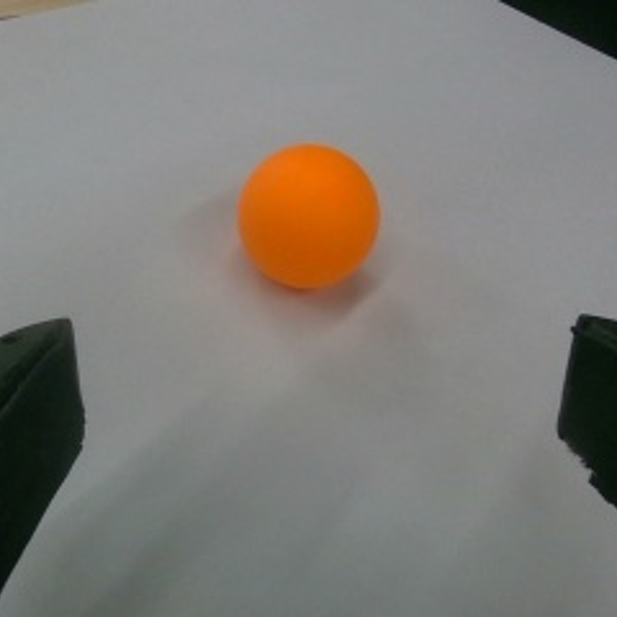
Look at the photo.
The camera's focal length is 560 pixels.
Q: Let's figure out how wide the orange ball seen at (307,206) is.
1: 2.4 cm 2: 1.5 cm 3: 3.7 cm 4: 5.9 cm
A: 3
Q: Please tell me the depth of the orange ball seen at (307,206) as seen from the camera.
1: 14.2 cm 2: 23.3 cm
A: 1
